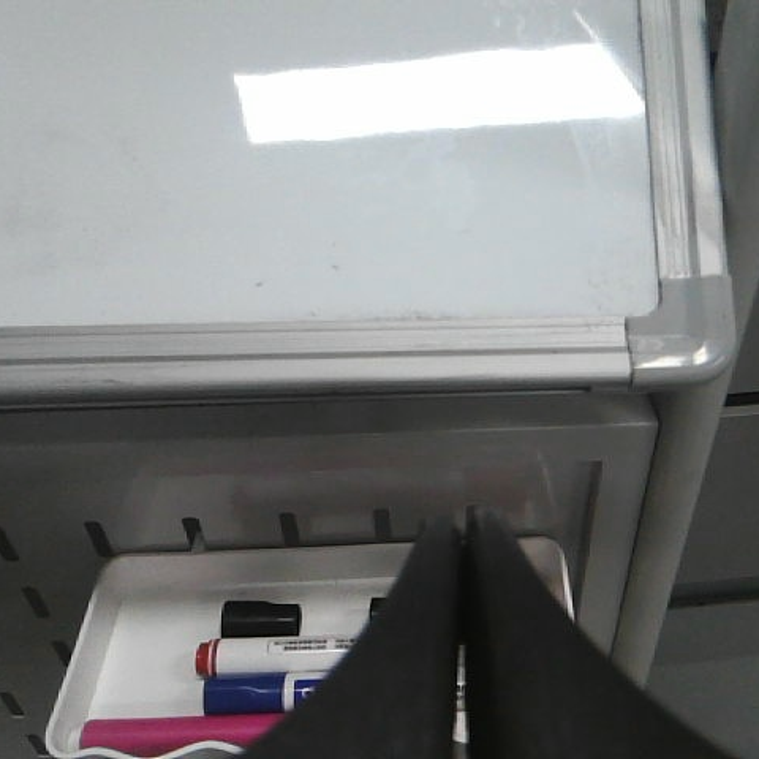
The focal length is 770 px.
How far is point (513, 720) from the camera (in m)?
0.065
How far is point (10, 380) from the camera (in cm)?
21.4
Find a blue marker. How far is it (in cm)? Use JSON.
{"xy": [264, 693], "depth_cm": 30.2}
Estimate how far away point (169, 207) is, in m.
0.229
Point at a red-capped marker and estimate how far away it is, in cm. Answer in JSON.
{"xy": [271, 657], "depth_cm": 31.3}
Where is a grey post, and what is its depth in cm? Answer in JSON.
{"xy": [679, 476], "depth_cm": 29.8}
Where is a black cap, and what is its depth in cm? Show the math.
Pixel: (261, 617)
Edge pixels: (222, 619), (299, 619)
Size in pixels = 299 - 222 = 77 px
Physical size ~ 3.2 cm
Distance = focal length * physical size / size in pixels = 770 * 3.2 / 77 = 32.0 cm
